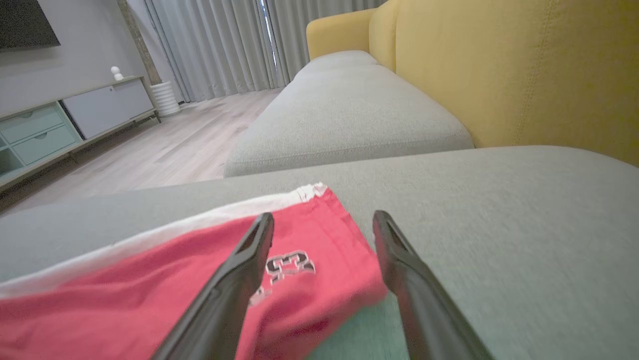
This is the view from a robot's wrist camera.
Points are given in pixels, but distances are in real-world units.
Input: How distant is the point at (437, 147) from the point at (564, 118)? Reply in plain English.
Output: The distance is about 7.9 in.
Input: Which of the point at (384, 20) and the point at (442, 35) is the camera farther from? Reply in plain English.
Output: The more distant is the point at (384, 20).
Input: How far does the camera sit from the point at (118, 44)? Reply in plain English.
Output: Roughly 102.6 in.
